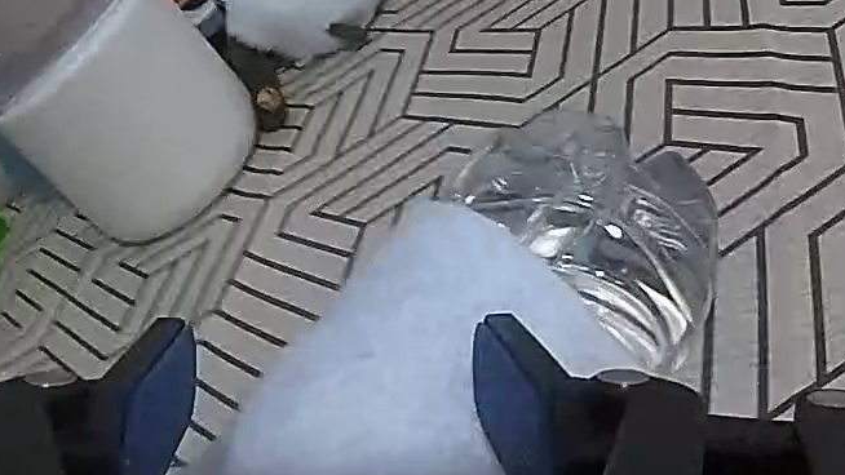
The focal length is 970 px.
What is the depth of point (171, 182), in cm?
40.7
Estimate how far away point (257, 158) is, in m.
0.428
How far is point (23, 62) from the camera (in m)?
0.365
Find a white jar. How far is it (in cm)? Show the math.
Location: (135, 119)
Endpoints: (62, 192), (208, 44)
Apparent size = sqrt((208 - 62)^2 + (192 - 44)^2) = 208 px
Real size: about 9.0 cm
Depth = focal length * real size / apparent size = 970 * 9.0 / 208 = 42.0 cm
